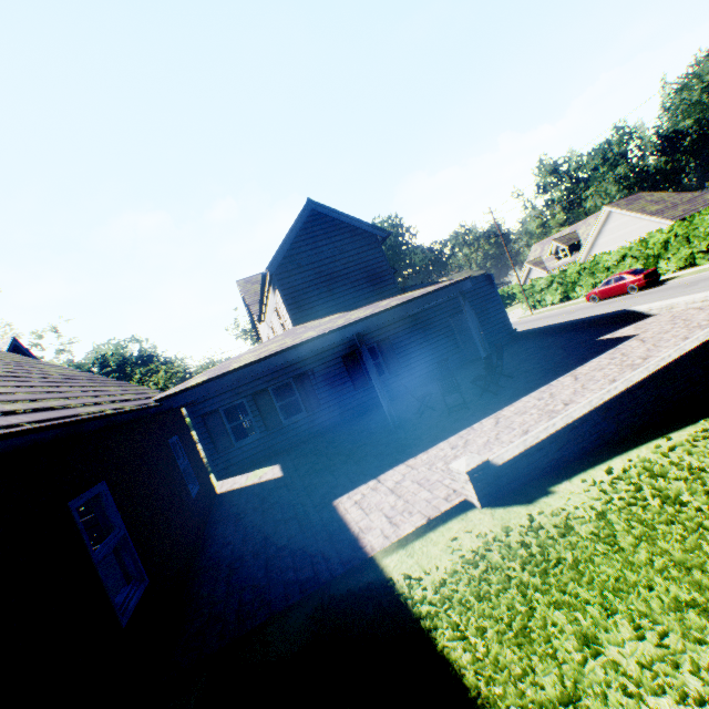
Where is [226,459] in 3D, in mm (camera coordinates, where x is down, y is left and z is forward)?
(4058, 4960, 13742)

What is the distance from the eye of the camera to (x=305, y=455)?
39.3ft

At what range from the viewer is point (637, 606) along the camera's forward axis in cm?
297

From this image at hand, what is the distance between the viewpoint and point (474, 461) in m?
5.39

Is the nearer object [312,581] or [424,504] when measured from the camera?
[312,581]

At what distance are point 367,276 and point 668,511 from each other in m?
13.5

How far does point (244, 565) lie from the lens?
621 cm

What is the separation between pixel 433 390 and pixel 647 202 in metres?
40.5

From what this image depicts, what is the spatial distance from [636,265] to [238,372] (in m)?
33.0

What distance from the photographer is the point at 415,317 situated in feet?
54.0

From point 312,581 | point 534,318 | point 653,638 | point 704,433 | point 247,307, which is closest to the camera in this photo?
point 653,638

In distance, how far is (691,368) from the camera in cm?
684

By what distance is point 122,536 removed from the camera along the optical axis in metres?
5.02

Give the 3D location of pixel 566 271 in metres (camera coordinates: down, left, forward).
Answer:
(-8.14, -20.93, 34.97)

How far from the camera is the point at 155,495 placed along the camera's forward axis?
6668mm

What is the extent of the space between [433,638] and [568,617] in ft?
4.05

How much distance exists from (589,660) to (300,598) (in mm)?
3304

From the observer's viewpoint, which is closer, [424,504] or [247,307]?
[424,504]

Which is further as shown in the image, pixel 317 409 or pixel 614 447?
pixel 317 409

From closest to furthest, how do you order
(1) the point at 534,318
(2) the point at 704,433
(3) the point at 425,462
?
(2) the point at 704,433 < (3) the point at 425,462 < (1) the point at 534,318

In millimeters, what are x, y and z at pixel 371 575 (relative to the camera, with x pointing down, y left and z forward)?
(2930, -228, 4699)

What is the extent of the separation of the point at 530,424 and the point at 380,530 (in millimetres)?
3731

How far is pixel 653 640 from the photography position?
2732mm
